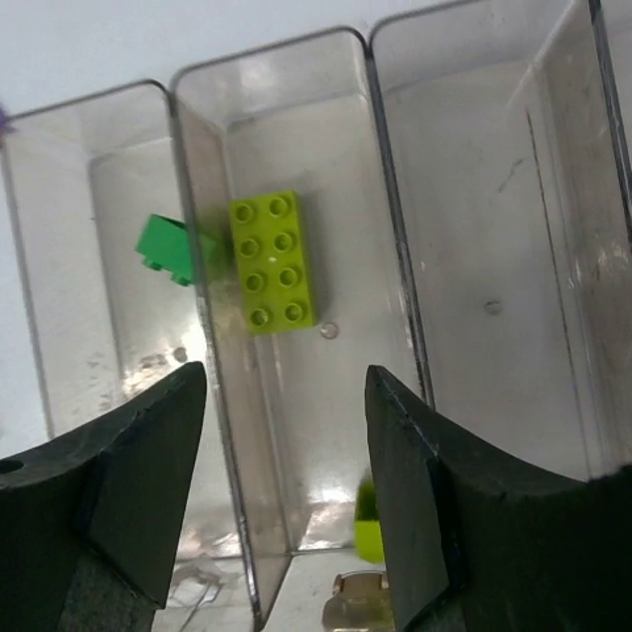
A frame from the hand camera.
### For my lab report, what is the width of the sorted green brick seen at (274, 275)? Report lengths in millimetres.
32 millimeters

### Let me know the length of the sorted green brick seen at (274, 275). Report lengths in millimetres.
63 millimeters

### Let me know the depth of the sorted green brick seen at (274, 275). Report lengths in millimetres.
238 millimeters

